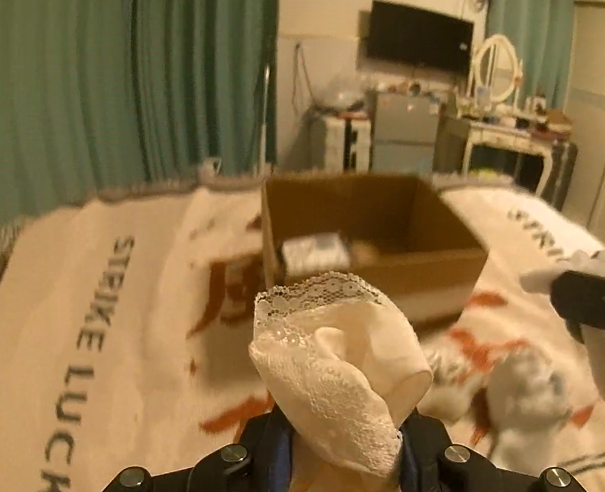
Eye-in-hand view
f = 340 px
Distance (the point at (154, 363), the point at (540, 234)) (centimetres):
60.3
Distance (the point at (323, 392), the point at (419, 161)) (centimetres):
201.0
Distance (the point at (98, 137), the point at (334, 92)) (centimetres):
126.7
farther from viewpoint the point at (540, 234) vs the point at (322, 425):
point at (540, 234)
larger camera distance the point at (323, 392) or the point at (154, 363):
point at (154, 363)
